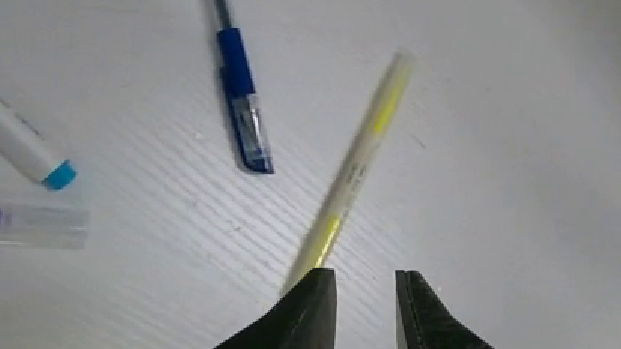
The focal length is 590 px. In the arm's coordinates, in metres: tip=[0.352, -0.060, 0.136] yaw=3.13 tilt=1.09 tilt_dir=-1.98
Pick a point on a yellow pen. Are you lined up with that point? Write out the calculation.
Yellow pen: at (347, 184)
Spot straight below the gripper: (196, 272)
Offset right in the picture ≈ 0.075 m
Offset up in the picture ≈ 0.043 m
Picture right, in the arm's axes = (cos(yaw), sin(yaw)) = (cos(3.13), sin(3.13)) = (-1.000, 0.012)
Picture up, in the arm's axes = (-sin(yaw), cos(yaw)) = (-0.012, -1.000)
Move = offset right * picture right + offset up * picture up = 0.075 * (-1.000, 0.012) + 0.043 * (-0.012, -1.000) = (-0.076, -0.042) m
New position = tip + move = (0.352, -0.060) + (-0.076, -0.042) = (0.276, -0.102) m
Length of the move = sqrt((-0.076)^2 + (-0.042)^2) = 0.087 m
Lined up (within 0.02 m)? 0.087 >= 0.02, so no
